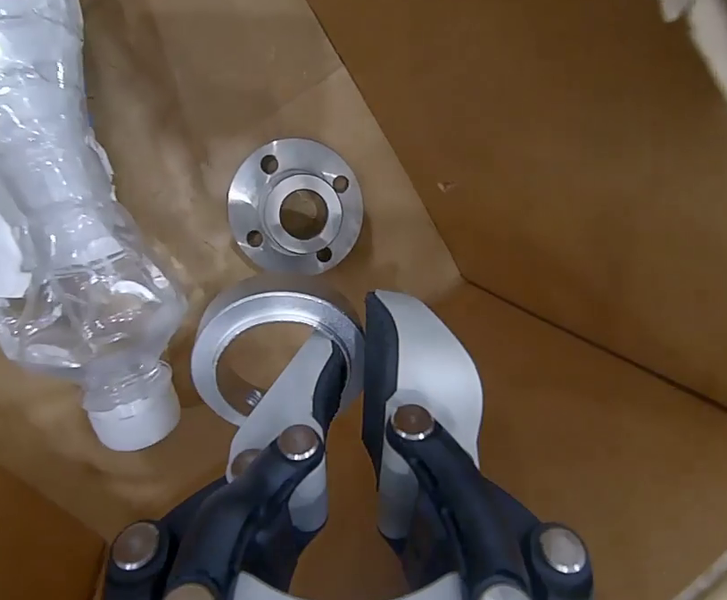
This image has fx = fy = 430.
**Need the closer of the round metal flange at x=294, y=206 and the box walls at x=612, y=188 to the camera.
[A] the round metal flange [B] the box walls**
B

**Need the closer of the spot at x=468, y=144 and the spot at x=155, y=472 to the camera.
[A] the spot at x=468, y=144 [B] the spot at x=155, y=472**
A

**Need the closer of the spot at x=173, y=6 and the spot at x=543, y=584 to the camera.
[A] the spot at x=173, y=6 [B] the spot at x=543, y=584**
B

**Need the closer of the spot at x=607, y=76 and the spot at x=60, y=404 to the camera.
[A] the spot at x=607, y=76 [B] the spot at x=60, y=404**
A

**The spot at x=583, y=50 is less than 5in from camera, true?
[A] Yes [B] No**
A

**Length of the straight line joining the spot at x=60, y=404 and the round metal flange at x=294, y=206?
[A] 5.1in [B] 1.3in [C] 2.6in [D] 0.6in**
A

